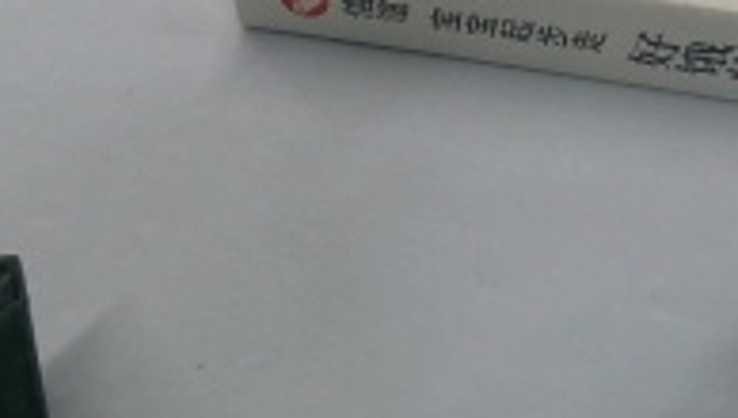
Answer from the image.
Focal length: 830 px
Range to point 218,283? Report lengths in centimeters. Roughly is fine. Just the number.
10
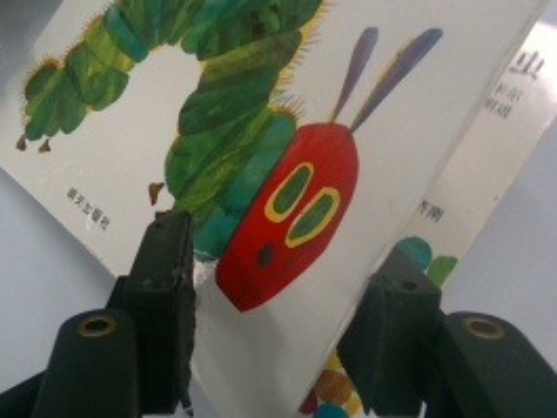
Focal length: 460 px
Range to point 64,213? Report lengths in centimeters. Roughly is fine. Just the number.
16
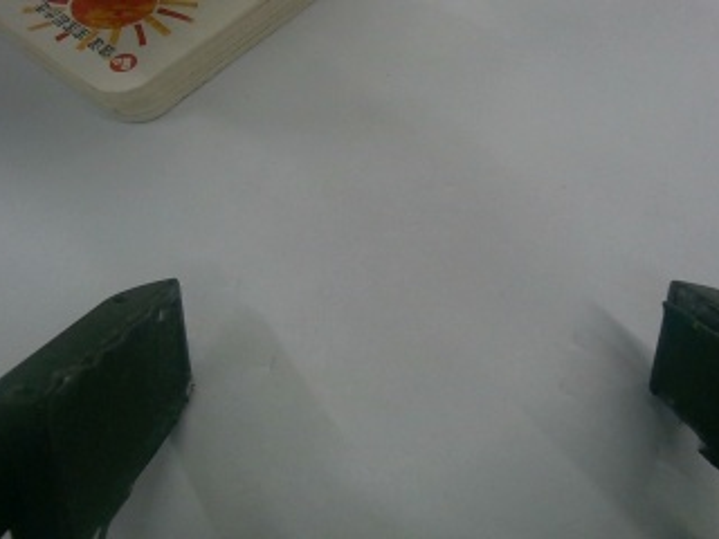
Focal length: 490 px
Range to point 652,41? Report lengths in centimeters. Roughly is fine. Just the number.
15
